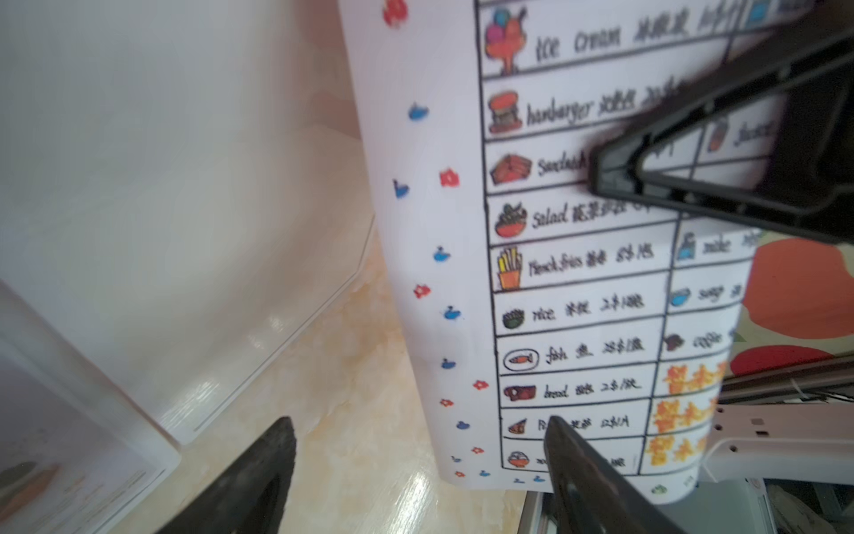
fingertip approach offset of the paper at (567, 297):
0.038 m
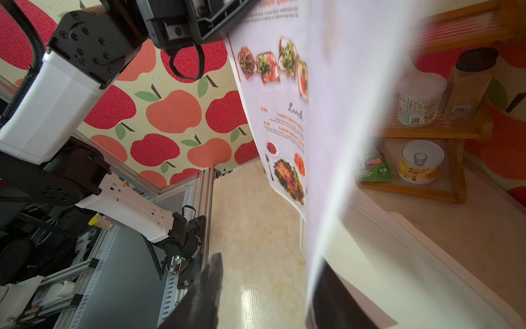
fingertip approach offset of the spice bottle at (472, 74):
0.254 m
